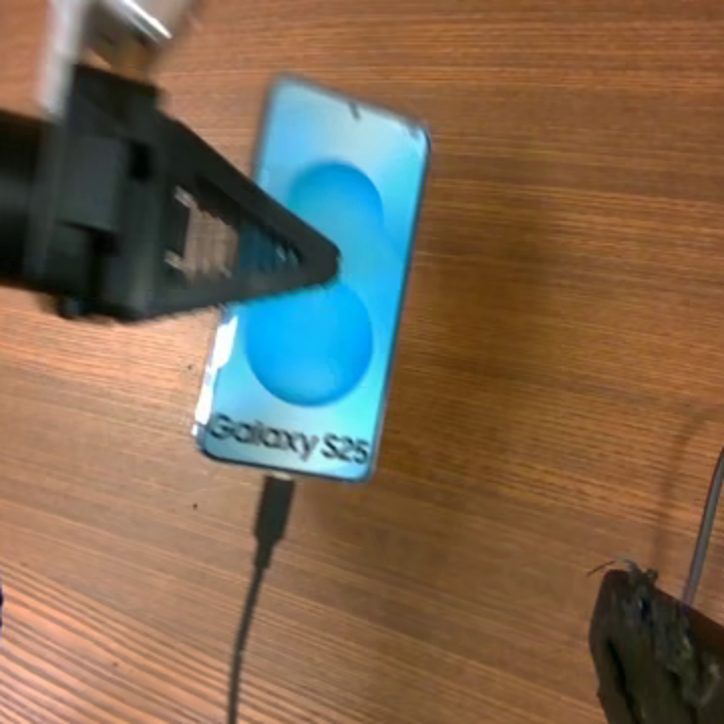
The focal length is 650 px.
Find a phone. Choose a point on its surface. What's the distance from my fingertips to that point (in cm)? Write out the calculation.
Where the fingertips would meet: pixel (295, 599), depth ≈ 9.5 cm
Phone: pixel (300, 352), depth ≈ 24.6 cm
Ahead = object depth − fingertip depth = 24.6 − 9.5 = 15.1 cm
Right of the fingertips ≈ 0.2 cm
Down from the fingertips ≈ -3.8 cm
Straight-line distance = √(ahead² + right² + down²) = √(15.1² + 0.2² + (-3.8)²) = 15.6 cm
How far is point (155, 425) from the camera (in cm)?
38.8
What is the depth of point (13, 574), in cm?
40.4
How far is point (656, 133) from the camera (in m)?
0.318
